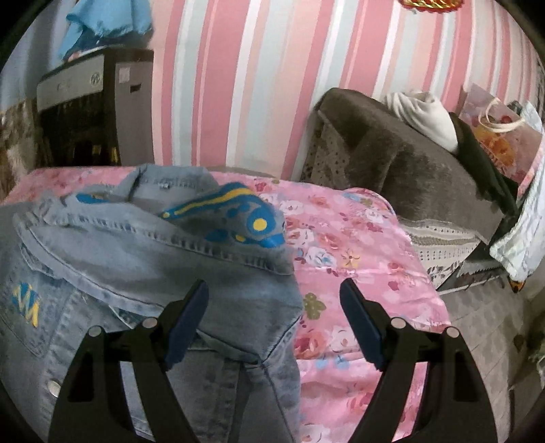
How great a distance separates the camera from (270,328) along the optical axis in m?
0.15

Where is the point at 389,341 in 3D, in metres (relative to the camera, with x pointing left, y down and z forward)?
(-0.046, 0.046, 0.064)

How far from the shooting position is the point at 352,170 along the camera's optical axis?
43.8 cm

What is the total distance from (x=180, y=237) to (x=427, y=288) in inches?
12.86

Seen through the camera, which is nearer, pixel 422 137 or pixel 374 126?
pixel 374 126

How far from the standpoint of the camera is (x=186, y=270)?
163 mm

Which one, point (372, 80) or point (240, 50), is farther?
point (372, 80)

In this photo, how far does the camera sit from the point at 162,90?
1.963ft

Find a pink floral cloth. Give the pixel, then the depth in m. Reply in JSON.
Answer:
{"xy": [358, 245], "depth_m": 0.285}

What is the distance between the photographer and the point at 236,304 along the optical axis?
0.16 meters

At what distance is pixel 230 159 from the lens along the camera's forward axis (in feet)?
2.71

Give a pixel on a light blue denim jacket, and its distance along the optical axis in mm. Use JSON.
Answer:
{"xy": [143, 259], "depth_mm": 155}

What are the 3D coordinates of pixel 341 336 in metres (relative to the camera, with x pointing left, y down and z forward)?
(-0.066, 0.109, 0.175)

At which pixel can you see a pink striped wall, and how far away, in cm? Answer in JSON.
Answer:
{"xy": [255, 68], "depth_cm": 58.7}

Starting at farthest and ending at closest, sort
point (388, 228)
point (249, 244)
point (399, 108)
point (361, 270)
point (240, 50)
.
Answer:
1. point (240, 50)
2. point (399, 108)
3. point (388, 228)
4. point (361, 270)
5. point (249, 244)

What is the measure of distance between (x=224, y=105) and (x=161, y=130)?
0.28m

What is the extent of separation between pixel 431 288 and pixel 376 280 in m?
0.10

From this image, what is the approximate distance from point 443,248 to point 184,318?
0.77m

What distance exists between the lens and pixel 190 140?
2.473ft

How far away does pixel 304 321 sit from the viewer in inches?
7.26

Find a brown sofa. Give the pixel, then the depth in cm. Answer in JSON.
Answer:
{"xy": [409, 164], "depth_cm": 35.2}
